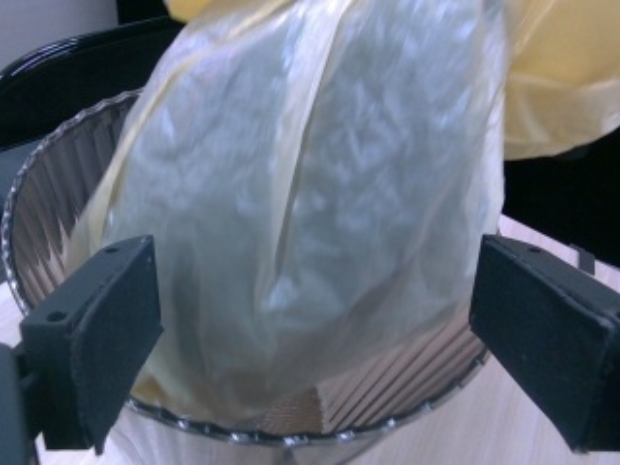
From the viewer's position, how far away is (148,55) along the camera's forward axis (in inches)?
25.96

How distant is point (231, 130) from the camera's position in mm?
103

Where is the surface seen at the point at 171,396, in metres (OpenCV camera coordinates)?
(-0.046, 0.054, 0.134)

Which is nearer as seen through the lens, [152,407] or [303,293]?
[152,407]

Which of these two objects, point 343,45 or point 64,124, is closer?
point 343,45

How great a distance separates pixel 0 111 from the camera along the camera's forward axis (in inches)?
20.86

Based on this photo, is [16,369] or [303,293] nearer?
[16,369]

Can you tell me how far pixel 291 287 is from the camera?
0.410 ft

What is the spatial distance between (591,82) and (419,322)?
0.097m

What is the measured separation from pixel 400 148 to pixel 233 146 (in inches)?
1.61

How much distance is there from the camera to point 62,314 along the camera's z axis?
0.063 m

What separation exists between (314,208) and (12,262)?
4.06 inches

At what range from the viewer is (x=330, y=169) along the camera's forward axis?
0.102 m

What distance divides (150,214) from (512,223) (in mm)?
621

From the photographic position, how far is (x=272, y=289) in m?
0.124

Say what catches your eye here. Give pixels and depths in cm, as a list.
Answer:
- bin [57, 183]: 17.6 cm
- swollen bag [328, 194]: 11.3 cm

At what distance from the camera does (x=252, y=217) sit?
0.107 m

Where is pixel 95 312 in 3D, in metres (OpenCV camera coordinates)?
(-0.035, 0.013, 0.066)
